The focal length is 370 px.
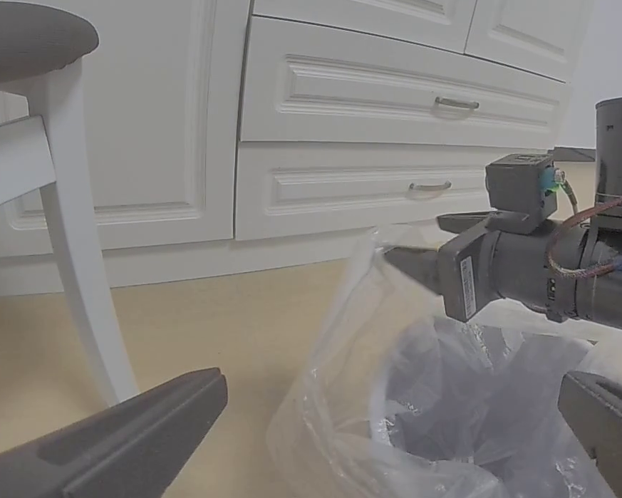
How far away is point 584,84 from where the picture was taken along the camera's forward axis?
1482 millimetres

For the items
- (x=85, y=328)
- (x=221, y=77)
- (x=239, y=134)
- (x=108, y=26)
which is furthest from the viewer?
(x=239, y=134)

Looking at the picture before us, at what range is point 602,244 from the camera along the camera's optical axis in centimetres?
16.5

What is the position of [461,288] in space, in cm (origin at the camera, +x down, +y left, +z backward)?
(2.5, -9.0, -21.2)

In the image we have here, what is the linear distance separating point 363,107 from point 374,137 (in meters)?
0.06

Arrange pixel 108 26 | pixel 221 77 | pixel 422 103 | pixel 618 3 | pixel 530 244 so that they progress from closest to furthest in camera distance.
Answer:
1. pixel 530 244
2. pixel 108 26
3. pixel 221 77
4. pixel 422 103
5. pixel 618 3

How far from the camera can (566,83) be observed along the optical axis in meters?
0.70

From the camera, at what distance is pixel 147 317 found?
0.59m

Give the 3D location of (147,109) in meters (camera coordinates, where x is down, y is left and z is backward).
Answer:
(-0.182, 0.231, -0.475)

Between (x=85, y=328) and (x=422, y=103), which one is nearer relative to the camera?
(x=85, y=328)

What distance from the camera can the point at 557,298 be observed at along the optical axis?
187 millimetres

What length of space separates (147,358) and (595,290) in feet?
1.78

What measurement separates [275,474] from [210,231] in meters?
0.38

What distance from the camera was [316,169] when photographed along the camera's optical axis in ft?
2.04

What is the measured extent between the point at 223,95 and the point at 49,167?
34.9cm

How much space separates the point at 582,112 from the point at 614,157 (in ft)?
6.89

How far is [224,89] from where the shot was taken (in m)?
0.49

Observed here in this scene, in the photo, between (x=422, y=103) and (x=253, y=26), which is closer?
(x=253, y=26)

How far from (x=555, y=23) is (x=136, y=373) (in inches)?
40.43

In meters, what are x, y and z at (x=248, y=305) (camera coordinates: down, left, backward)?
(0.095, 0.107, -0.638)

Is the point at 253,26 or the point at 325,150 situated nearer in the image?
the point at 253,26

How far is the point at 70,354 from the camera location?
501 mm

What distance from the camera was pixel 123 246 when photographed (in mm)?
580
